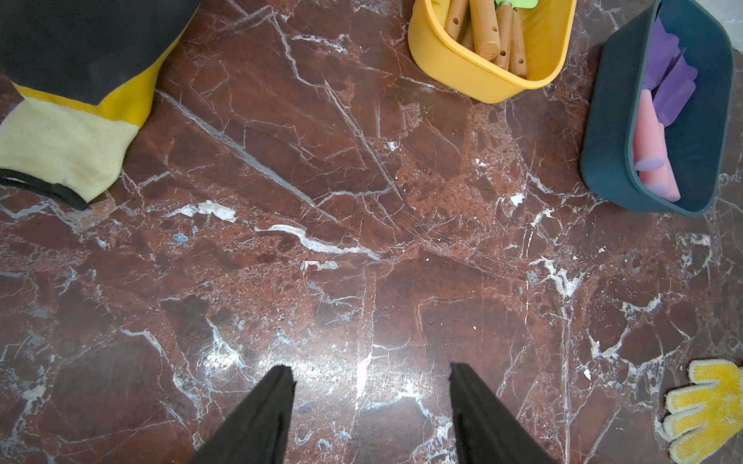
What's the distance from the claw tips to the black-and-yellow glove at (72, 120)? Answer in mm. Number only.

291

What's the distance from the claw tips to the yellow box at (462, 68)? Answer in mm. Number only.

272

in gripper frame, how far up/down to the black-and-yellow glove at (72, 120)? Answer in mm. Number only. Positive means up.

68

